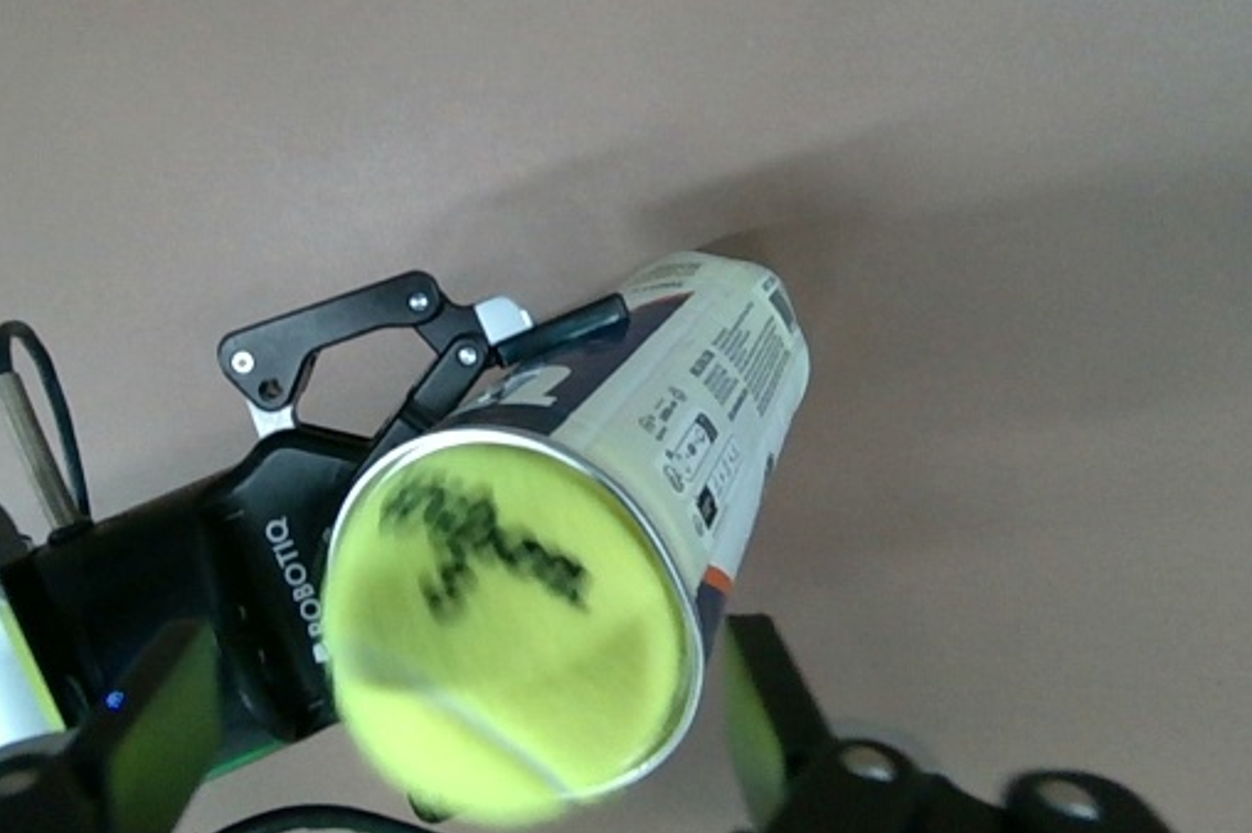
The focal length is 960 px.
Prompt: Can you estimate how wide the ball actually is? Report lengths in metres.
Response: approximately 0.058 m

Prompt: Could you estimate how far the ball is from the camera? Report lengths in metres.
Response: approximately 0.144 m

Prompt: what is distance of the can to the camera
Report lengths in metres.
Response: approximately 0.172 m

